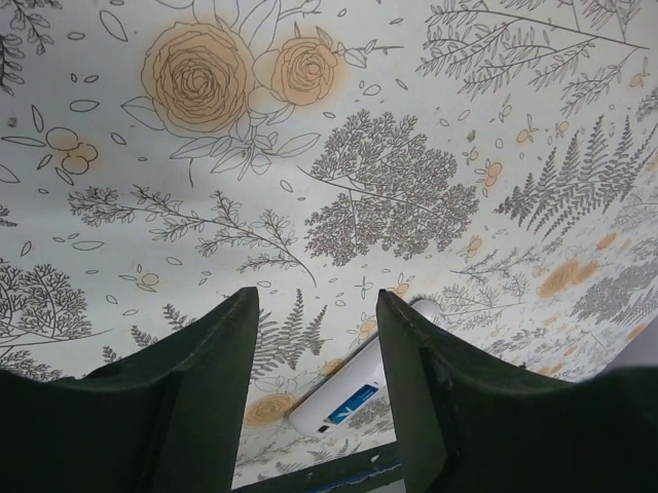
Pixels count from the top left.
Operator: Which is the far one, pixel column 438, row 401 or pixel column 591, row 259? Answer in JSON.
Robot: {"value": "pixel column 591, row 259"}
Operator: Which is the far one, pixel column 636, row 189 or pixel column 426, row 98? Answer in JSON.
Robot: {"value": "pixel column 636, row 189"}
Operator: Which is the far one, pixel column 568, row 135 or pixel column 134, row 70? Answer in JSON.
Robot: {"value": "pixel column 568, row 135"}
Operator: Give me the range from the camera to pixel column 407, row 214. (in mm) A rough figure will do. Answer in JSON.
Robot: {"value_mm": 234}
